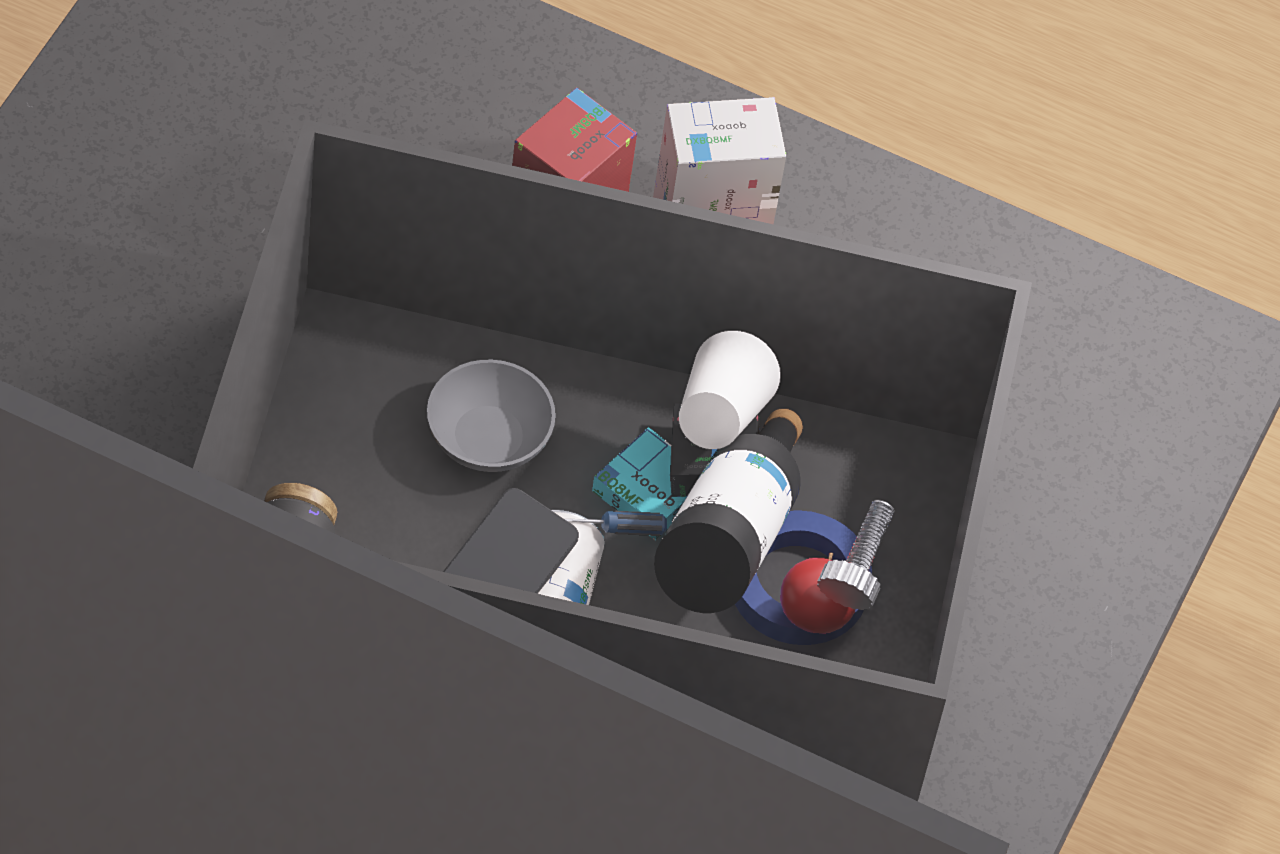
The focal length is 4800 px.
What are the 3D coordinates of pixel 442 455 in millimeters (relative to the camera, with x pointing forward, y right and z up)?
(3963, -163, -24)

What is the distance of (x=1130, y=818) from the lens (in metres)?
4.701

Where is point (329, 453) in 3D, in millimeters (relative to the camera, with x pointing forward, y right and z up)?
(3955, -256, -22)

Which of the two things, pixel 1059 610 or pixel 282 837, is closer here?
pixel 282 837

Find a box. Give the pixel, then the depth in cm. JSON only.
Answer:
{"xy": [640, 478], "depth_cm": 393.9}

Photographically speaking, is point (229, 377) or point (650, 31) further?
point (650, 31)

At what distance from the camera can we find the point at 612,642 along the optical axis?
11.995 feet

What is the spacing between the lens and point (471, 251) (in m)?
3.953

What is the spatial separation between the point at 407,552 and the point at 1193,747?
1141 millimetres

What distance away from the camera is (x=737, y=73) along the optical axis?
517.1 cm

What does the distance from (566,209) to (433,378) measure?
0.217 meters

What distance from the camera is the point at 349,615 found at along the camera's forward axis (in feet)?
10.704

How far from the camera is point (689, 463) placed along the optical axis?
3.920m

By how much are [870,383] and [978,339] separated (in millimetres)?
122

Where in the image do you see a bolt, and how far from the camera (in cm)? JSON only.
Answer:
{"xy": [854, 572], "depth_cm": 378.6}

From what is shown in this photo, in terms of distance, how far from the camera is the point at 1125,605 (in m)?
3.945

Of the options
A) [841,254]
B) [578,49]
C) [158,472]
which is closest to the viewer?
[158,472]

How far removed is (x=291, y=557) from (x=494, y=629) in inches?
5.95

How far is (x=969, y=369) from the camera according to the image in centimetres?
394.1
